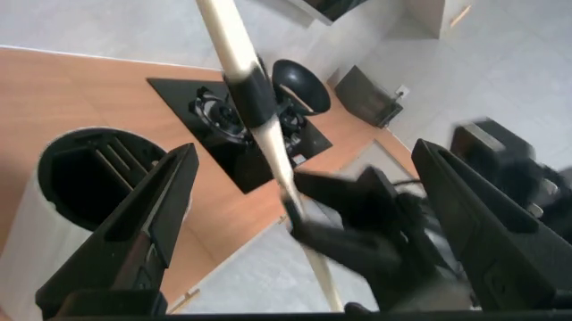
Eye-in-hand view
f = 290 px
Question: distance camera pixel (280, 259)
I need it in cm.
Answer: About 178.4 cm.

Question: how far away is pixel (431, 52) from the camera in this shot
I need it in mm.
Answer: About 1802 mm.

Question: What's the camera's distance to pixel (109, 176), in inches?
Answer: About 11.2 in.

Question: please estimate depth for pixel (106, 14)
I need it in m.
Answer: About 0.621 m.

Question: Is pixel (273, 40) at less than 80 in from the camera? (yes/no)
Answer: Yes.

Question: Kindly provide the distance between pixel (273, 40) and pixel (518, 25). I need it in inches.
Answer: About 56.8 in.

